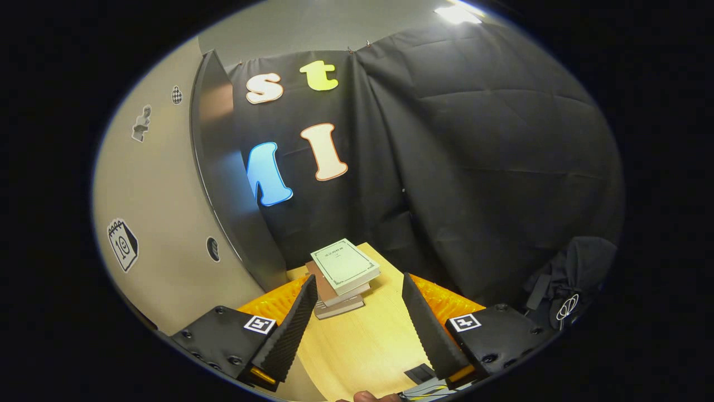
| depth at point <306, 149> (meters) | 0.784 |
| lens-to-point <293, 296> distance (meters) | 0.108 |
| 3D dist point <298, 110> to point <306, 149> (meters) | 0.246 |
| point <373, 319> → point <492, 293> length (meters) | 0.617 |
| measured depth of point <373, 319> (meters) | 0.437 |
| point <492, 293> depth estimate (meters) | 0.571 |
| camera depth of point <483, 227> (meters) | 0.593 |
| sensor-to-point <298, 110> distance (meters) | 0.740 |
